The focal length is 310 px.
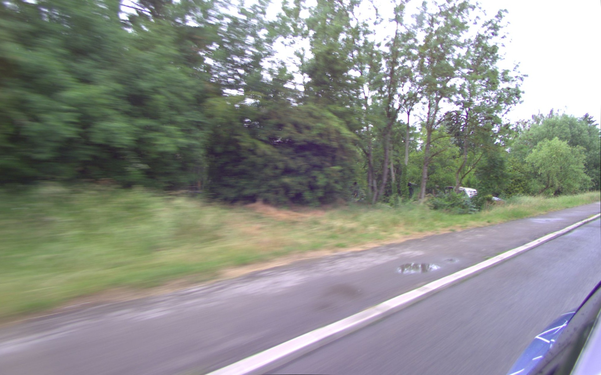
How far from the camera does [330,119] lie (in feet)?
32.6

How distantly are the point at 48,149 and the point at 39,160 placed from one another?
4.51ft

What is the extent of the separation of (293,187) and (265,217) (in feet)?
5.48

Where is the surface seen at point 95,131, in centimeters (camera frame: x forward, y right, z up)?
(756, -487, 122)

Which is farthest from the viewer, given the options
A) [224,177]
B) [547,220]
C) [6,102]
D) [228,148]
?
[547,220]

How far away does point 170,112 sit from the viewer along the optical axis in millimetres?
8329

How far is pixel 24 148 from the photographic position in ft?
22.7

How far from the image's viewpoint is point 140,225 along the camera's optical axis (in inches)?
234

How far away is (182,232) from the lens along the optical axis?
19.6ft

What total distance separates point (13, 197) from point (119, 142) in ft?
6.80

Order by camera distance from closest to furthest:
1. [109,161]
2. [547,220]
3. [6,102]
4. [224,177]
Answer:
[6,102] → [109,161] → [224,177] → [547,220]

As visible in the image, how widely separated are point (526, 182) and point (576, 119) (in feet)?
65.7

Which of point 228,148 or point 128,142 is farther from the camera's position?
point 228,148

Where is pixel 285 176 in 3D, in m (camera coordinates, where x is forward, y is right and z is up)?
(10.28, -0.35, 0.25)

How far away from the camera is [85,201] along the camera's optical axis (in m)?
6.23

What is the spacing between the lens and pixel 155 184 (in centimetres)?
839

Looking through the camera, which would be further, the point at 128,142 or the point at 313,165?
the point at 313,165

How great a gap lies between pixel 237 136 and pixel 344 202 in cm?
614

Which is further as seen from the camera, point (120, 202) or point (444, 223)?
point (444, 223)

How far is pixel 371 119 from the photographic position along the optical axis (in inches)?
456

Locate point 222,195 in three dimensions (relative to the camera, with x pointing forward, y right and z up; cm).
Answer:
(1015, -243, -37)

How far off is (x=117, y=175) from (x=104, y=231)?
2.94 meters

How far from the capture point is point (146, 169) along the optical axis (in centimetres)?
822
